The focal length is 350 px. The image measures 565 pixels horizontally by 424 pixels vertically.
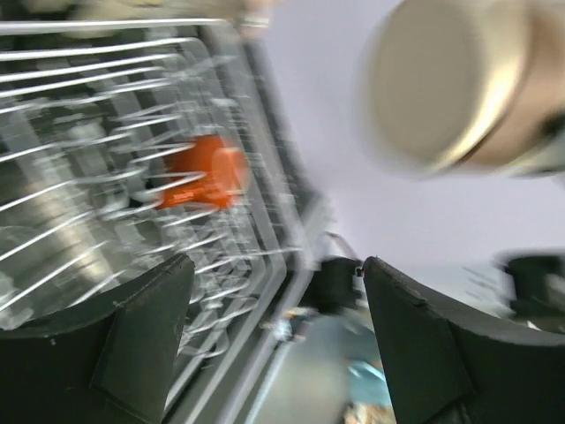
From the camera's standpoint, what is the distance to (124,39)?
0.368 metres

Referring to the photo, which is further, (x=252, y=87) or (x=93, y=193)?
(x=252, y=87)

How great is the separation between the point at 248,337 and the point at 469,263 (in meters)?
0.557

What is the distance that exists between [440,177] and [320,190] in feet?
0.861

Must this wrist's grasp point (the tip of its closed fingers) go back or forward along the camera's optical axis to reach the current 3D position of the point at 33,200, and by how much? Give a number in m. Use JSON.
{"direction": "forward", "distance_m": 0.125}

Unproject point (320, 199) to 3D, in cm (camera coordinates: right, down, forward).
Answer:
(8.6, -3.7, 80.2)

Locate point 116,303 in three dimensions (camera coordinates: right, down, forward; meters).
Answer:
(-0.042, 0.022, 0.086)

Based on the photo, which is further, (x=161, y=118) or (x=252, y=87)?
(x=252, y=87)

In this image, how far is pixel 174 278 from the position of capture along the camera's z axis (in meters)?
0.116

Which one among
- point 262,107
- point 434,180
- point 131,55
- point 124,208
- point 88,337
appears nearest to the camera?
point 88,337

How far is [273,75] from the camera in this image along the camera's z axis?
66.3cm

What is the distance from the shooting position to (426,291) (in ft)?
0.330

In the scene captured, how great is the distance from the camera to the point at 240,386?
469mm

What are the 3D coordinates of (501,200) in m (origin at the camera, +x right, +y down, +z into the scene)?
(0.440, -0.031, 0.688)

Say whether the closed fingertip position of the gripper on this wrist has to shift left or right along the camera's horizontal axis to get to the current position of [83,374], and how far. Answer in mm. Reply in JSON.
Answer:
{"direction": "left", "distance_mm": 36}

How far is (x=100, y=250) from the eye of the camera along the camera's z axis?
1.043ft

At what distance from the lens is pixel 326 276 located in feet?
1.749

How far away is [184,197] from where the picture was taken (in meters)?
0.327

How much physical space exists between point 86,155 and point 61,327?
0.298 meters

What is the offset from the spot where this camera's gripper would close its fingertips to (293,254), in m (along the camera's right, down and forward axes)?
(0.020, 0.053, 0.482)

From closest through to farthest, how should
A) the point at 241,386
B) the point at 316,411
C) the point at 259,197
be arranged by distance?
the point at 241,386 < the point at 259,197 < the point at 316,411

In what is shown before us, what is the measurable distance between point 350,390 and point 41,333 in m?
0.876

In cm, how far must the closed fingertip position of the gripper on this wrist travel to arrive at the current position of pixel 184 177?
20.9

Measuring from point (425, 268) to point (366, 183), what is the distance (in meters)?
0.251

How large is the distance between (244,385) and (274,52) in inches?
23.68

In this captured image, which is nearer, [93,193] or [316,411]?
[93,193]

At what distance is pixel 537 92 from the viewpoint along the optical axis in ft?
0.378
